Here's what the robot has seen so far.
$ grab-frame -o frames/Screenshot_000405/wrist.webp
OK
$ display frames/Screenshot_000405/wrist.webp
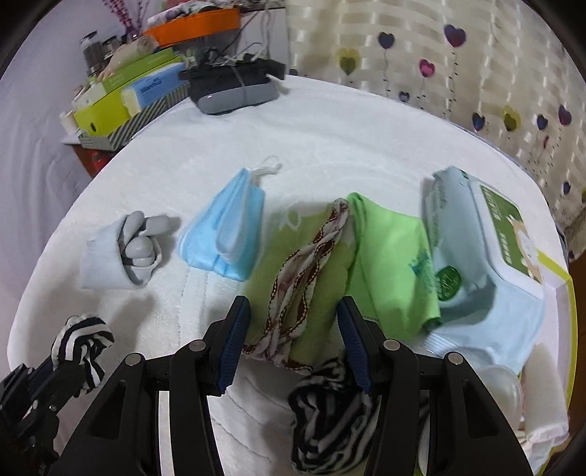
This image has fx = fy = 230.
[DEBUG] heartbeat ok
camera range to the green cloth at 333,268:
124 mm
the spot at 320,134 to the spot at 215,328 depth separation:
158 mm
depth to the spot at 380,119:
275 mm
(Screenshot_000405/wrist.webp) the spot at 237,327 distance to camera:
94 mm
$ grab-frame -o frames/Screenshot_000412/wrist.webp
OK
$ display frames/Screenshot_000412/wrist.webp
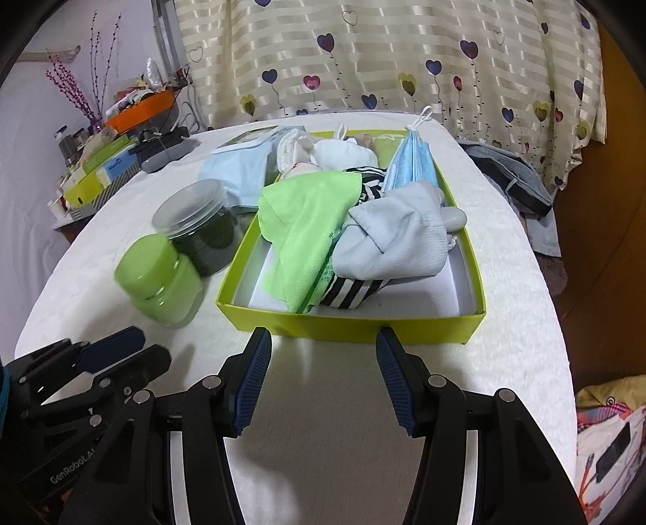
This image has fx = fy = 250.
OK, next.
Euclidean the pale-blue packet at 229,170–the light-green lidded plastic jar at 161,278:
127 mm
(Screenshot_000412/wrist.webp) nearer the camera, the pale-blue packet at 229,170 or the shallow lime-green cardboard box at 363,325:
the shallow lime-green cardboard box
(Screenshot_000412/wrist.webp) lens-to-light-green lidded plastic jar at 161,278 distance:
139 mm
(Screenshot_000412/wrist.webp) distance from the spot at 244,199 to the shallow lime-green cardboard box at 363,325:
156 mm
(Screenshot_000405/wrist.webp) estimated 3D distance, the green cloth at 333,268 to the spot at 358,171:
131 mm
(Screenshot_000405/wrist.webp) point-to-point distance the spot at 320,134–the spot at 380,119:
113 mm
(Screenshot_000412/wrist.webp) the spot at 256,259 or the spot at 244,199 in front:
the spot at 256,259
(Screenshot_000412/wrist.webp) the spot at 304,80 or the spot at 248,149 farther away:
the spot at 304,80
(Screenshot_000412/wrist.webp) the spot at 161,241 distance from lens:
147 mm
